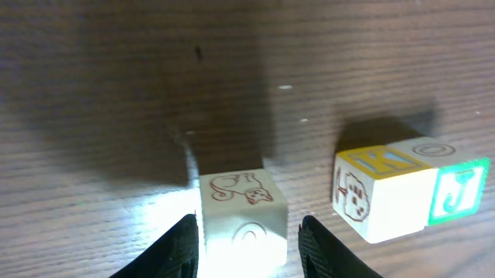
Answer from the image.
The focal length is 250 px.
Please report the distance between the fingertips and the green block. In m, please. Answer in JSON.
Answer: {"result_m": 0.092}
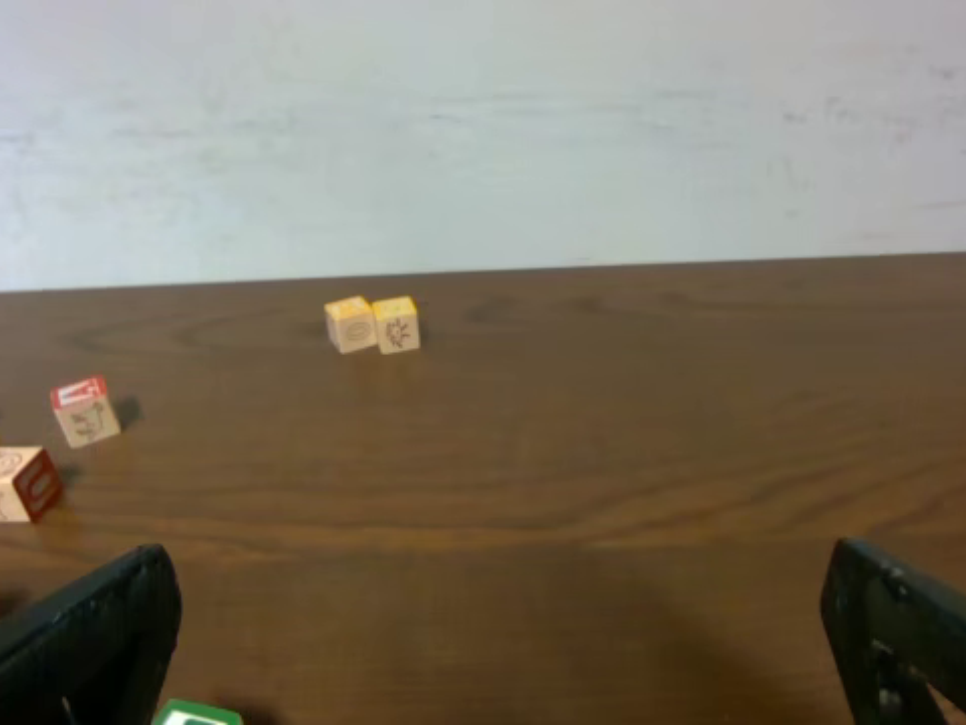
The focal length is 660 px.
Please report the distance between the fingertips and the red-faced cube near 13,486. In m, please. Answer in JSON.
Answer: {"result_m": 0.348}
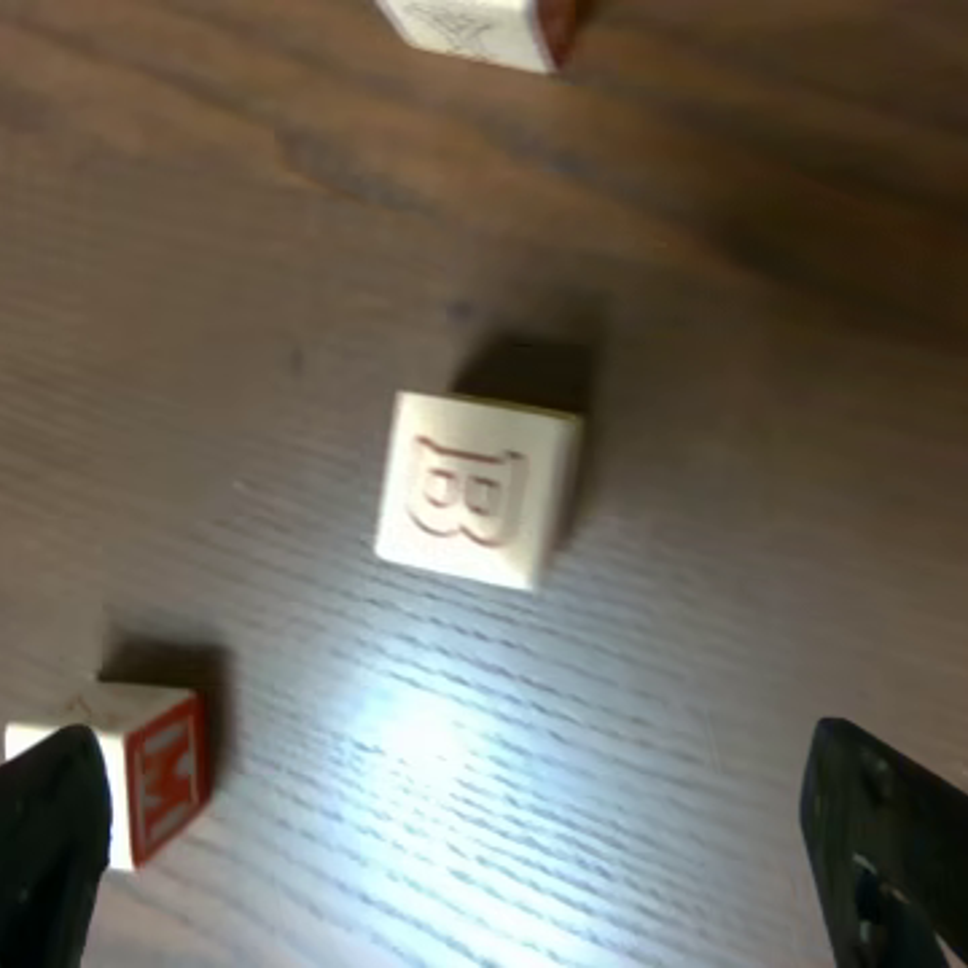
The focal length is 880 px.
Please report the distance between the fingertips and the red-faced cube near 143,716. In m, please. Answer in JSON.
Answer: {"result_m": 0.116}
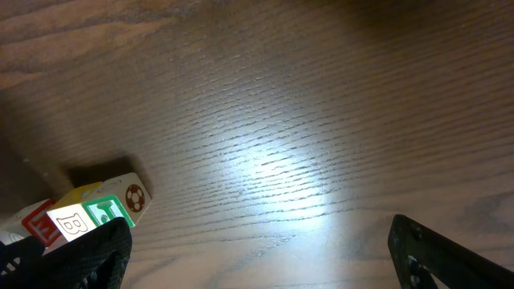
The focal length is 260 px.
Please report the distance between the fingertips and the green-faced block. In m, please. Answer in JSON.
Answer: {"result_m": 0.132}
